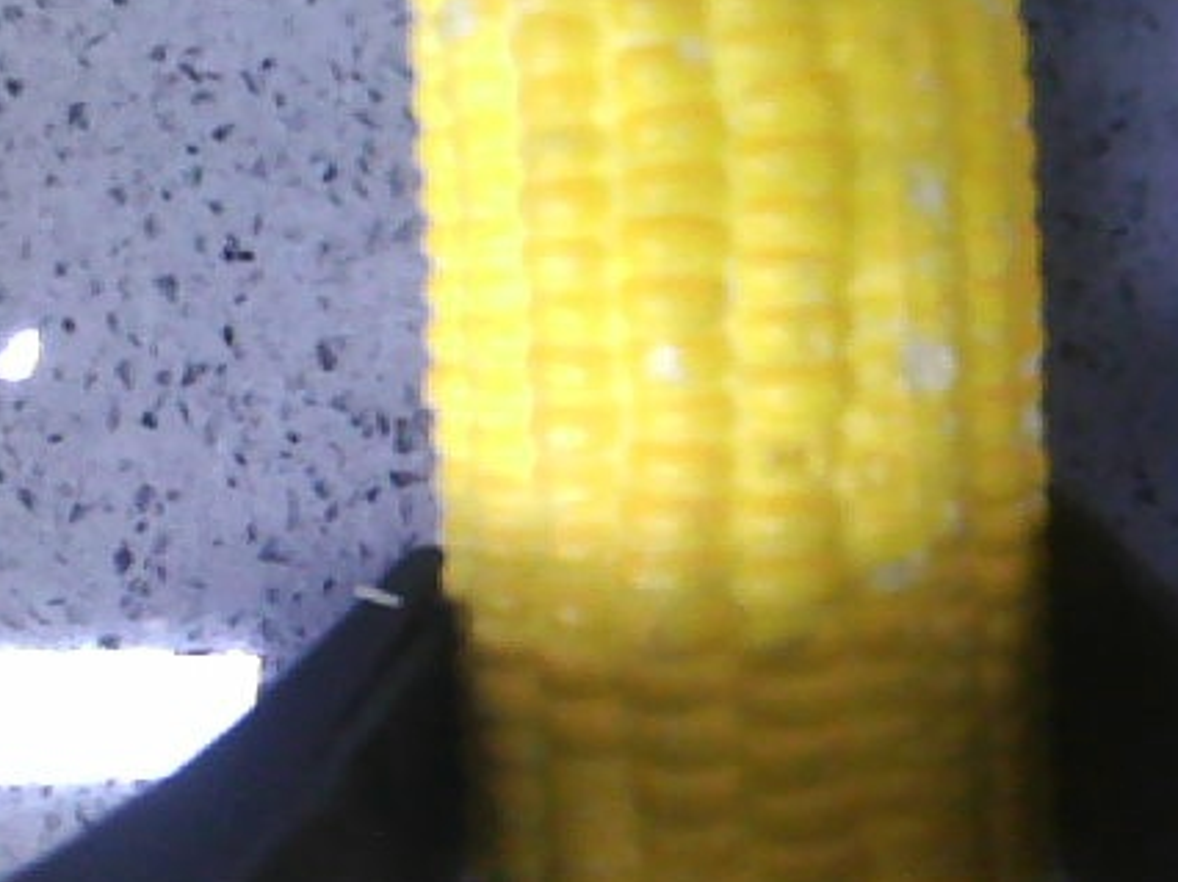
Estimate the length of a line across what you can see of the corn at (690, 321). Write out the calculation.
Real size ≈ 4.7 cm
Opposite edges: (430, 333), (1037, 307)
Size in the image = √((1037 − 430)² + (333 − 307)²) = 608 px
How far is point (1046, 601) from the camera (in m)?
0.105
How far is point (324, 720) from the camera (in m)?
0.085
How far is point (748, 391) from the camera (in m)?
0.094
